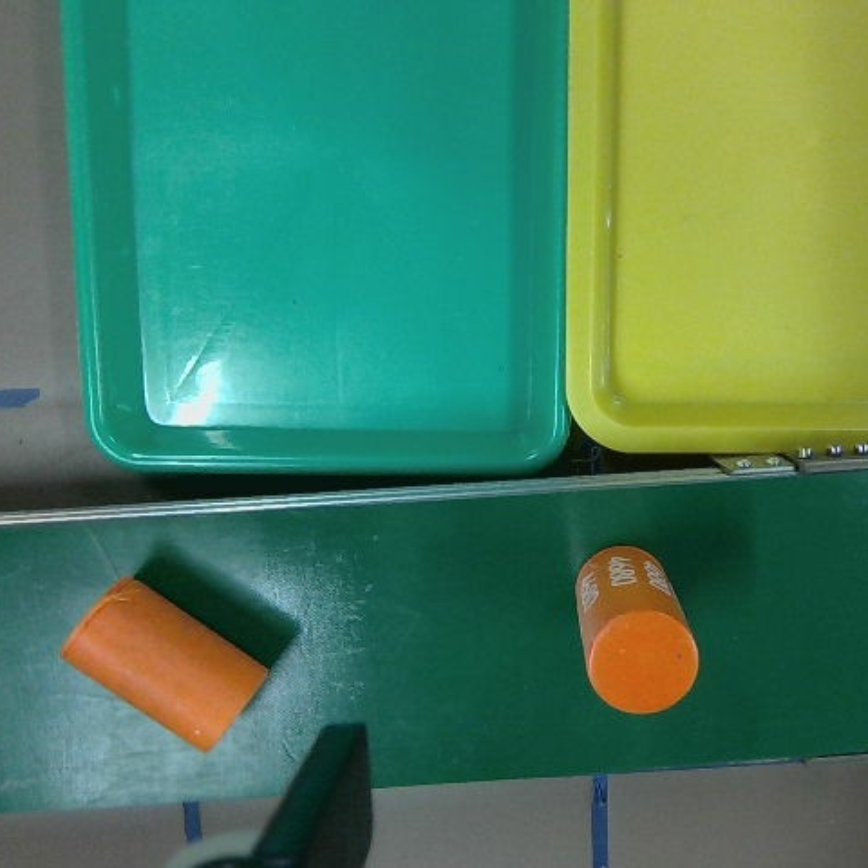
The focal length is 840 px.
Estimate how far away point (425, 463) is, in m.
0.445
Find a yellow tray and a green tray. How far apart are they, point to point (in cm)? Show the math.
Yellow tray: pixel (825, 190), depth ≈ 45.6 cm
Green tray: pixel (319, 188), depth ≈ 44.5 cm
Difference in the image plane ≈ 27.1 cm
Depth difference = 45.6 - 44.5 = 1.1 cm
Total distance = √(difference in the image plane² + depth difference²) = √(27.1² + 1.1²) = 27.1 cm
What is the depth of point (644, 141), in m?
0.447
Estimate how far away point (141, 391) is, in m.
0.453
